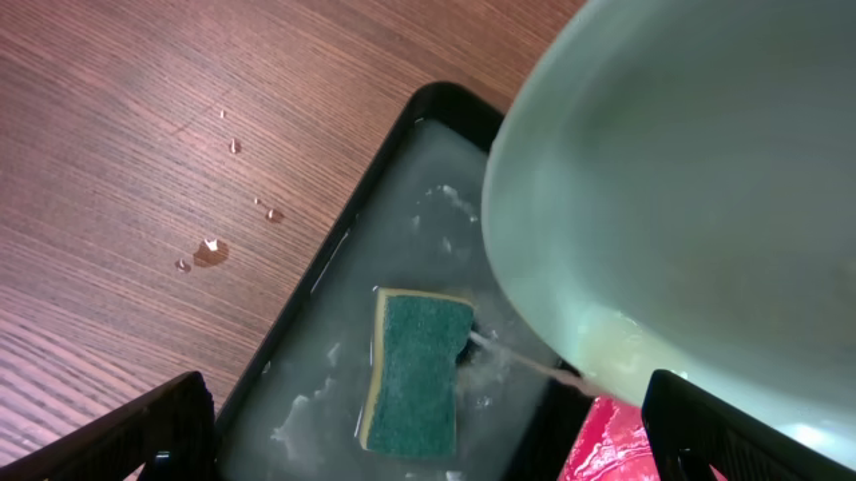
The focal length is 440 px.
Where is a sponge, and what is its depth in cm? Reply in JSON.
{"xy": [423, 321], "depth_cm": 25.0}
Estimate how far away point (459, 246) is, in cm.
28.7
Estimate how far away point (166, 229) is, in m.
0.25
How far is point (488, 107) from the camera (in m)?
0.26
